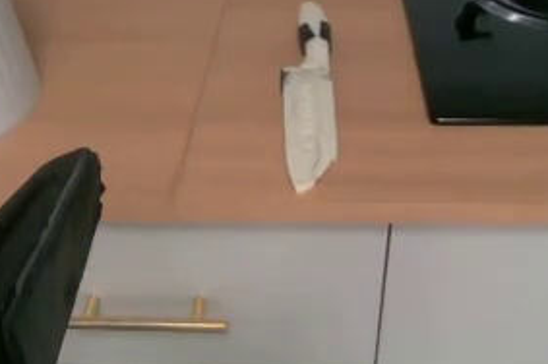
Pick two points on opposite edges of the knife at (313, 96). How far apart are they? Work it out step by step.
Physical span ≈ 4.0 cm
Opposite edges: (284, 98), (332, 96)
Span in pixels = √((332 - 284)² + (98 - 96)²) = 48 px
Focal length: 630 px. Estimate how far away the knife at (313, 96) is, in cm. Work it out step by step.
Distance = focal length × physical span / span in pixels = 630 × 4.0 / 48 = 52.5 cm
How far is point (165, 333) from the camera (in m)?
0.582
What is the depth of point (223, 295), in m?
0.536
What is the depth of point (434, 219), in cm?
44.1
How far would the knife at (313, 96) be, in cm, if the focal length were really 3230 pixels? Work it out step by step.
Distance = focal length × physical span / span in pixels = 3230 × 4.0 / 48 = 269.2 cm
